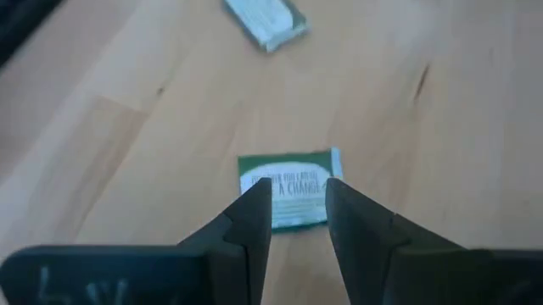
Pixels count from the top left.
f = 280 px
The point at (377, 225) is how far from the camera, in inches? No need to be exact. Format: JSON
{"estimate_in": 3}

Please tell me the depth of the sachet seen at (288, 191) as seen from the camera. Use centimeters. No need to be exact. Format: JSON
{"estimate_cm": 13}

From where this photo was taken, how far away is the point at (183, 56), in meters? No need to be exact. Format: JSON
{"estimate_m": 0.16}

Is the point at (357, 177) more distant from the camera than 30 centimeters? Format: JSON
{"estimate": false}

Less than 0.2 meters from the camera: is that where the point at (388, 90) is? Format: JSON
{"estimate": true}

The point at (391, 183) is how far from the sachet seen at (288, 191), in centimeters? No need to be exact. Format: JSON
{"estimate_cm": 5}

